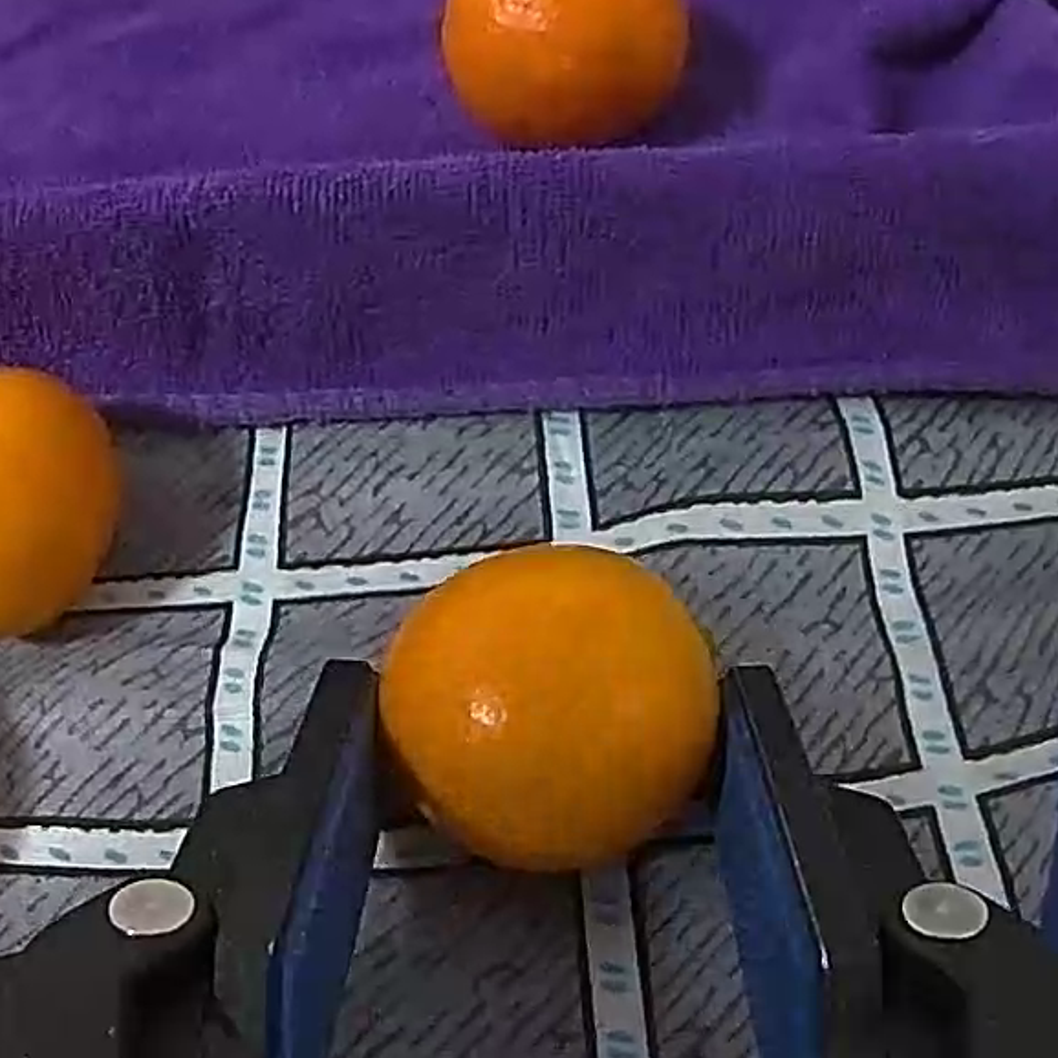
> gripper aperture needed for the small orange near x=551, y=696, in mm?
About 32 mm
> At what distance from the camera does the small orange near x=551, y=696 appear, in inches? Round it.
About 4 in
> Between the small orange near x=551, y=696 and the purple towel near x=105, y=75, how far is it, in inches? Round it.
About 7 in
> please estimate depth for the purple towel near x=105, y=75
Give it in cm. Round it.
About 22 cm
